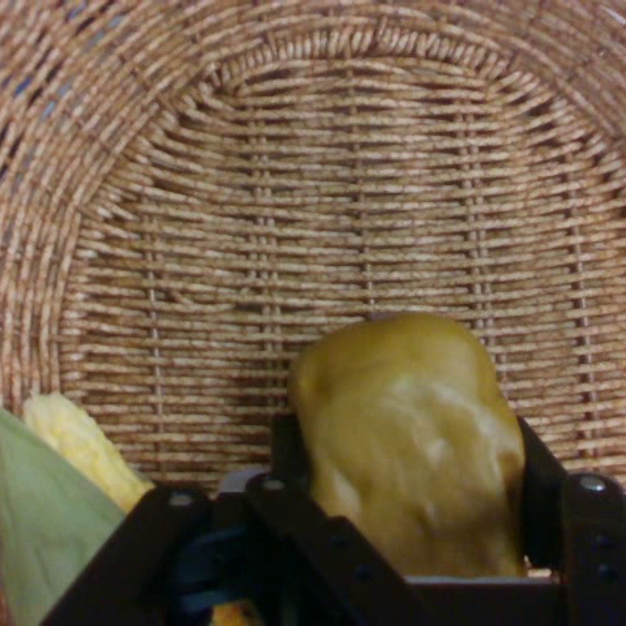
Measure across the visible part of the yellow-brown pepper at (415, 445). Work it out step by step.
Real span ~ 4.3 cm
Endpoints: (305, 445), (523, 445)
Span in the image = 523 - 305 = 218 px
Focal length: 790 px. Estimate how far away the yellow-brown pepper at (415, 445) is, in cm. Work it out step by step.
Depth = focal length * real span / span in the image = 790 * 4.3 / 218 = 15.6 cm
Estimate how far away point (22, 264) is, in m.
0.217
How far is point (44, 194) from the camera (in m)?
0.219
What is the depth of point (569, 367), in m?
0.219
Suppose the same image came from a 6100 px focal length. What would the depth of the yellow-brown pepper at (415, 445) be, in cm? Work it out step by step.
Depth = focal length * real span / span in the image = 6100 * 4.3 / 218 = 120.3 cm
